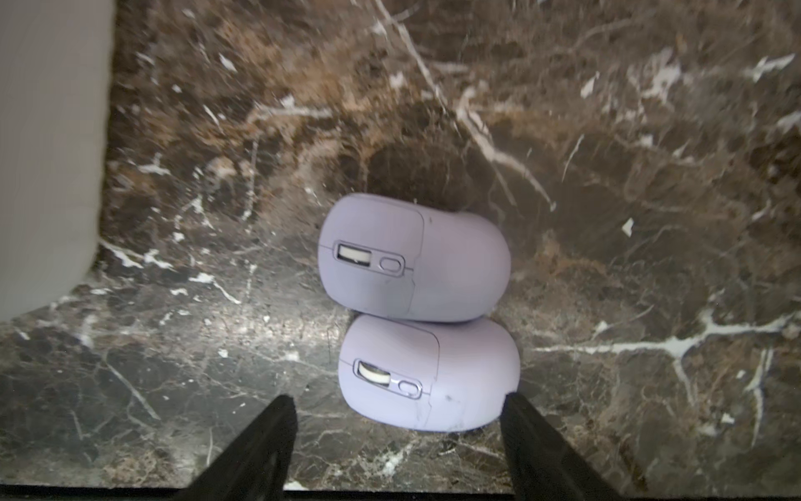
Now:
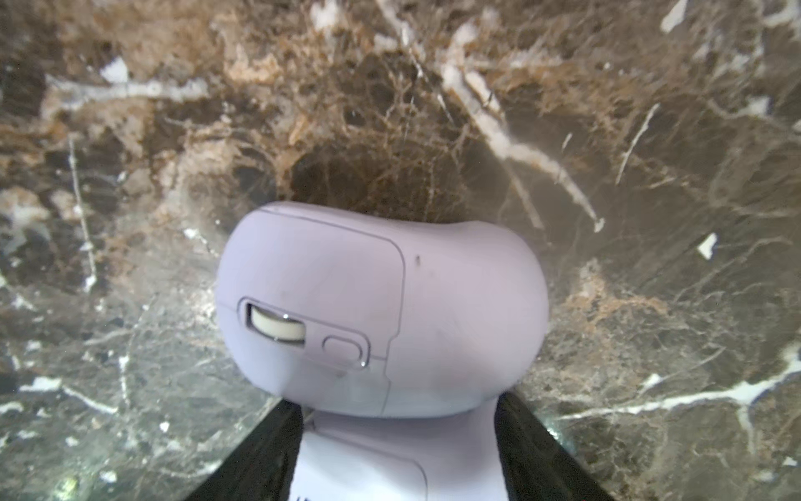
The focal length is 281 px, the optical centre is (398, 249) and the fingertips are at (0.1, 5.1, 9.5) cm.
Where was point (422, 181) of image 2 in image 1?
[442, 170]
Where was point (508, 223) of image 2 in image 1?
[494, 200]
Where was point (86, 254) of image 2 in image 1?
[249, 197]
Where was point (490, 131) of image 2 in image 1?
[483, 144]
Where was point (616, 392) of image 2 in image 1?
[575, 333]
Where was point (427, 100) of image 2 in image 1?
[447, 125]
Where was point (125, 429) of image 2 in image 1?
[242, 317]
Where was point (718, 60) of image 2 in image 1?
[617, 113]
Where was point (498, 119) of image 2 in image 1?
[488, 138]
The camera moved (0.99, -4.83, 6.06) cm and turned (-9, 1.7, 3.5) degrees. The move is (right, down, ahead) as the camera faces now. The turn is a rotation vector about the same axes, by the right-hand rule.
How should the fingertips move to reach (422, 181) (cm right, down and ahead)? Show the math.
Match in image 1: (442, 170)
Lens distortion: small
Without the rotation = (442, 170) rotated by (9, -1.7, -3.5) degrees = (429, 118)
Disparity in y = 118 - 181 = -63 px
Pixels from centre = 118 - 249 = -131 px
Depth = (focal length * move down - pixels from centre * move ahead) / disparity = (281 * (-4.83) - (-131) * 6.06) / (-63) = (-1357.23 - (-793.86)) / (-63) = -563.37 / (-63) = 8.9 cm
Right of the camera: about 0.8 cm
Down from the camera: about -2.0 cm
Offset = (right, down, depth) - fingertips = (0.8, -2.0, 8.9) - (0.1, 5.1, 9.5) = (0.7, -7.1, -0.6) cm
Would the fingertips close on that exact spot? no
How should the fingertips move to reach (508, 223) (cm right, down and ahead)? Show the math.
Match in image 1: (494, 200)
Lens distortion: small
Without the rotation = (494, 200) rotated by (9, -1.7, -3.5) degrees = (484, 148)
Disparity in y = 148 - 223 = -75 px
Pixels from centre = 148 - 249 = -101 px
Depth = (focal length * move down - pixels from centre * move ahead) / disparity = (281 * (-4.83) - (-101) * 6.06) / (-75) = (-1357.23 - (-612.06)) / (-75) = -745.17 / (-75) = 9.9 cm
Right of the camera = (x - centre x) * depth / focal length = (508 - 398) * 9.9 / 281 = 3.9 cm
Down from the camera = (y - centre y) * depth / focal length = (223 - 249) * 9.9 / 281 = -0.9 cm
Offset = (right, down, depth) - fingertips = (3.9, -0.9, 9.9) - (0.1, 5.1, 9.5) = (3.8, -6.0, 0.4) cm
Would the fingertips close on that exact spot? no
